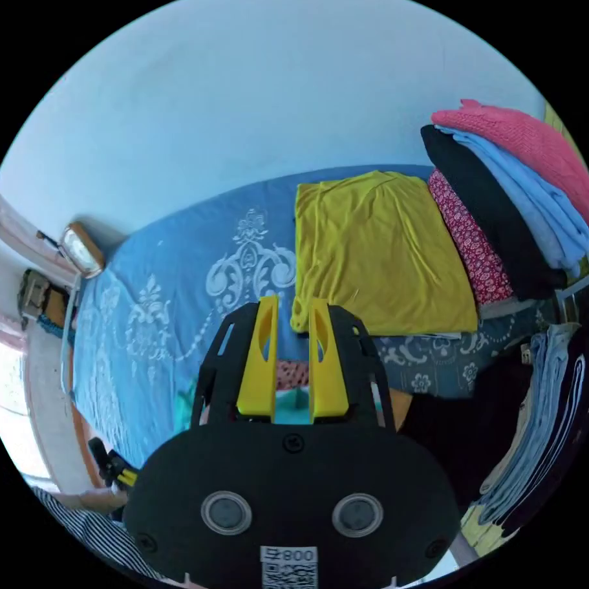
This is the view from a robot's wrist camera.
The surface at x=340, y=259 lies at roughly 398mm from the camera.
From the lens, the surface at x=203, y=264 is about 540mm away.
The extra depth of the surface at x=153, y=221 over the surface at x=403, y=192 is 319mm.
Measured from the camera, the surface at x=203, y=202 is 686mm away.
